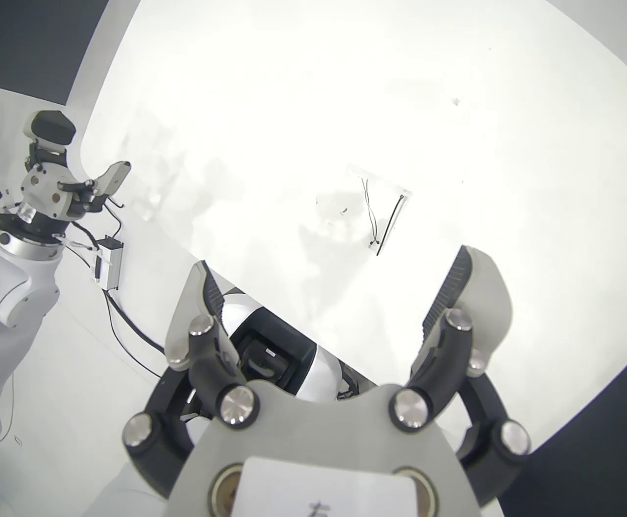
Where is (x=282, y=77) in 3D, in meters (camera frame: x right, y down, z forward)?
(-0.045, -0.237, 0.325)

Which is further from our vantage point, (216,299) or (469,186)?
(469,186)

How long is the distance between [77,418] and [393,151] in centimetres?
244.8

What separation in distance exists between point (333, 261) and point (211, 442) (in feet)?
1.028

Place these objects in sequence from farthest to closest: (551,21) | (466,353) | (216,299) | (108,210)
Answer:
1. (108,210)
2. (551,21)
3. (216,299)
4. (466,353)

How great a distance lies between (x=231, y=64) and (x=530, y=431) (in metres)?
0.750

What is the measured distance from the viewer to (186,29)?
336 mm

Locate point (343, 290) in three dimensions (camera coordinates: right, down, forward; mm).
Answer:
(46, 72, 365)

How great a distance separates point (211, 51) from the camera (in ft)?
1.102

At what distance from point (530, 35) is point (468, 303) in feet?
1.310

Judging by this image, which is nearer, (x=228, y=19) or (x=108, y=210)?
(x=228, y=19)

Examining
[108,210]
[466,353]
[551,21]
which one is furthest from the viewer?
[108,210]

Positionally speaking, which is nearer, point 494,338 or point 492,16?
point 494,338

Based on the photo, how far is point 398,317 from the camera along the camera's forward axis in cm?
35.8

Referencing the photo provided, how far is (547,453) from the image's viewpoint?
0.346 meters

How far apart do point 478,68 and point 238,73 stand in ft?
1.069

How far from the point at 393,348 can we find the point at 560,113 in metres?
0.394

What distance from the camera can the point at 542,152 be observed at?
0.286 metres

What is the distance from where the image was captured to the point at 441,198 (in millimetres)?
319

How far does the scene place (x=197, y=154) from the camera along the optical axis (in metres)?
0.367

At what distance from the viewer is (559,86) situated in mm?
267

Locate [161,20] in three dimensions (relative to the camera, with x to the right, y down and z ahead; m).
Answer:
(-0.247, -0.359, 0.341)

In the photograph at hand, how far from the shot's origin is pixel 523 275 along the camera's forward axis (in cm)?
31.6
